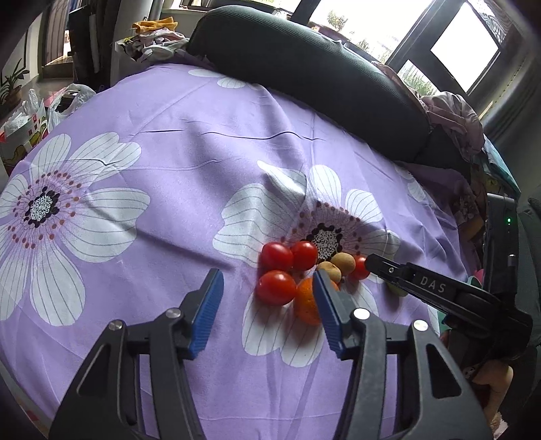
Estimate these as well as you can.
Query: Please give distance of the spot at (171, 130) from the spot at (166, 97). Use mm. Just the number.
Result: 98
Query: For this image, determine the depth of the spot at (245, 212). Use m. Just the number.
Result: 0.18
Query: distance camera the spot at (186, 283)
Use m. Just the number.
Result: 0.13
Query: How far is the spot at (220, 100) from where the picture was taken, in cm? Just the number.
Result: 31
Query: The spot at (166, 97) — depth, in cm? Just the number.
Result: 26
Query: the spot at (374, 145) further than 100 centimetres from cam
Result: No.
